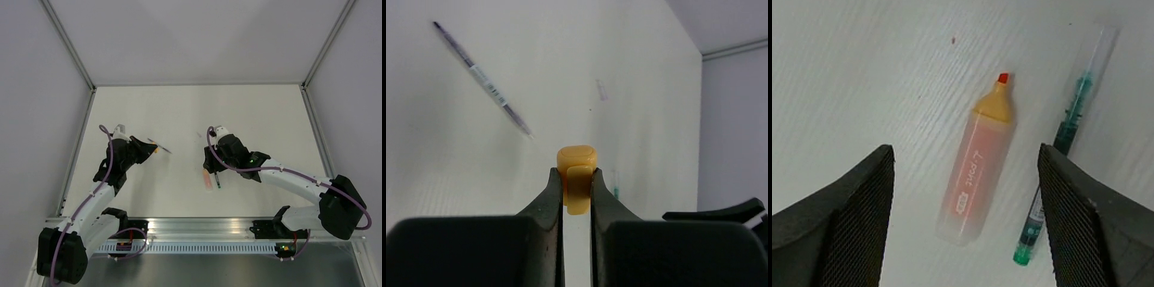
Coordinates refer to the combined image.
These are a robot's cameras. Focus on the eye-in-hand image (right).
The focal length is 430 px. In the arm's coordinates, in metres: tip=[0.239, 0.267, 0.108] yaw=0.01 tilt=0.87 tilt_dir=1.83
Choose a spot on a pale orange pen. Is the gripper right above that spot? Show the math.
Pale orange pen: pixel (977, 170)
Spot straight below the gripper: (1012, 128)
Gap right in the picture ≈ -0.019 m
Gap up in the picture ≈ -0.024 m
Picture right, in the arm's axes = (cos(yaw), sin(yaw)) = (cos(0.01), sin(0.01)) = (1.000, 0.010)
Picture up, in the arm's axes = (-sin(yaw), cos(yaw)) = (-0.010, 1.000)
Move = gap right · picture right + gap up · picture up = -0.019 · (1.000, 0.010) + (-0.024) · (-0.010, 1.000) = (-0.019, -0.024) m
Goal = tip + move = (0.239, 0.267) + (-0.019, -0.024) = (0.220, 0.243) m
Distance to move = √((-0.019)² + (-0.024)²) = 0.031 m
Lined up (within 0.02 m)? 0.031 ≥ 0.02, so no
